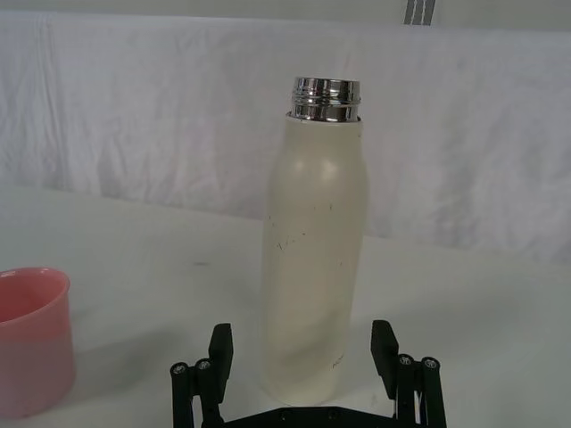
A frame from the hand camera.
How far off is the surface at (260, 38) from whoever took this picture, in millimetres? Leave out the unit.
546
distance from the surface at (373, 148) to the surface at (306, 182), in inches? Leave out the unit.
16.0
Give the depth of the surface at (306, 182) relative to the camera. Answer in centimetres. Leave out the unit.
19.2
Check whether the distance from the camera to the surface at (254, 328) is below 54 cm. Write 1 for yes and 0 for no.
1
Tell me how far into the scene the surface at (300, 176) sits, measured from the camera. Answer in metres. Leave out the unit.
0.193
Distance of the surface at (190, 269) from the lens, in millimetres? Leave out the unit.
430
